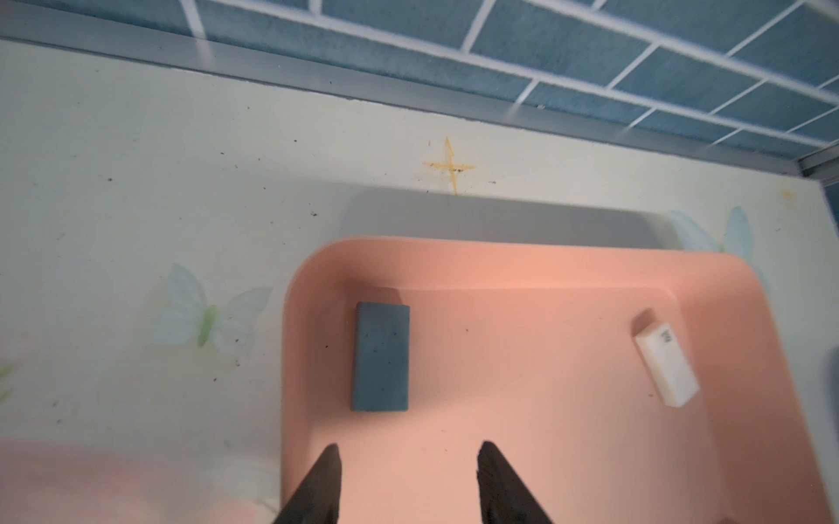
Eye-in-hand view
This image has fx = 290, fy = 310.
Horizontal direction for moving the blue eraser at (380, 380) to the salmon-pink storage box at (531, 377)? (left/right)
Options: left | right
right
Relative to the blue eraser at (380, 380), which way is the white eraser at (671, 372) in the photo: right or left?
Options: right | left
right
